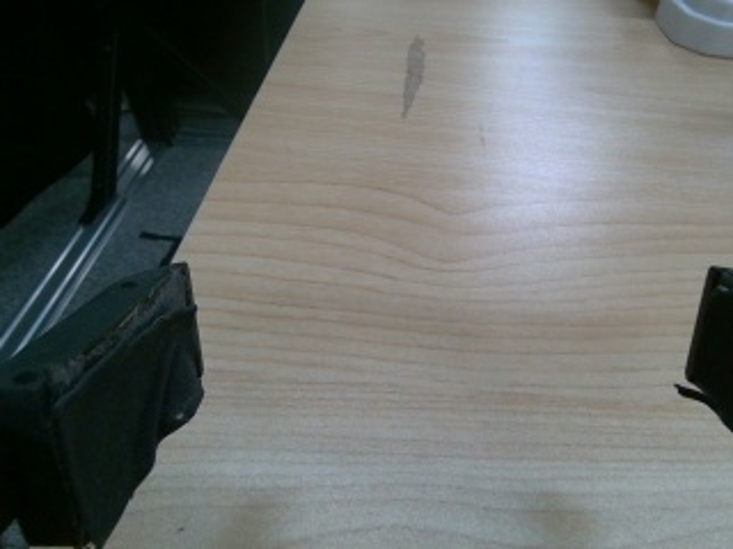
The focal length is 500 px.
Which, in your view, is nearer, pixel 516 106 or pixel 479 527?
pixel 479 527

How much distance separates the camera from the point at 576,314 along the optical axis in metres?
0.186

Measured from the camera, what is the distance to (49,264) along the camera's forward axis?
1116 mm

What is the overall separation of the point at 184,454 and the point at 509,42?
1.140 ft

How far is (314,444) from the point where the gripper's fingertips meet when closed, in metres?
0.070

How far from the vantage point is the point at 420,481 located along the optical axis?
0.468 feet

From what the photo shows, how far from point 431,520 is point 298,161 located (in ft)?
0.588

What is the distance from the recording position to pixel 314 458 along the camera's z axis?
148 millimetres

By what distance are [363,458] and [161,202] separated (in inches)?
50.02

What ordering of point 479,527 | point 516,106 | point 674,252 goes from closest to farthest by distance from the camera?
point 479,527 < point 674,252 < point 516,106

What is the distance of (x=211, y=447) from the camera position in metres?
0.150

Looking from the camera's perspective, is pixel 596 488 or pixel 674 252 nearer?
pixel 596 488

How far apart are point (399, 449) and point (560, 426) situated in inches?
2.03

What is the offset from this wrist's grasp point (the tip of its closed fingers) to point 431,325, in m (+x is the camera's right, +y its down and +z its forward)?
(0.008, 0.017, 0.071)

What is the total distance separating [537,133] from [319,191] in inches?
5.13

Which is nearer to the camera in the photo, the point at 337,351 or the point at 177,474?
the point at 177,474

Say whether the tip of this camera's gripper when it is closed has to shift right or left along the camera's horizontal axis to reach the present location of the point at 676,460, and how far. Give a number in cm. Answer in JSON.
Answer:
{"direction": "right", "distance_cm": 7.9}

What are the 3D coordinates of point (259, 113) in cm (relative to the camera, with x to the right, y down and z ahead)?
(-6.0, -9.2, 28.5)

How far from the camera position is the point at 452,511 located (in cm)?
13.6

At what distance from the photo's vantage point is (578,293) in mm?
193

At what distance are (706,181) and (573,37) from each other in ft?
0.601

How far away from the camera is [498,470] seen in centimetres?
14.4

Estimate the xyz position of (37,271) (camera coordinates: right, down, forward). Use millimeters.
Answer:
(-706, -7, 1102)

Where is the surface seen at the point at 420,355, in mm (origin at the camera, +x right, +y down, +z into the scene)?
(19, 28, 172)

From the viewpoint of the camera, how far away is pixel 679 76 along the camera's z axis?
1.074 ft

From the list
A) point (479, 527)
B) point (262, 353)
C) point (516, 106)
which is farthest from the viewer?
point (516, 106)

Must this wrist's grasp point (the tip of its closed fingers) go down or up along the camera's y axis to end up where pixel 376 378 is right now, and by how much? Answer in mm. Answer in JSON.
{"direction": "down", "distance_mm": 33}
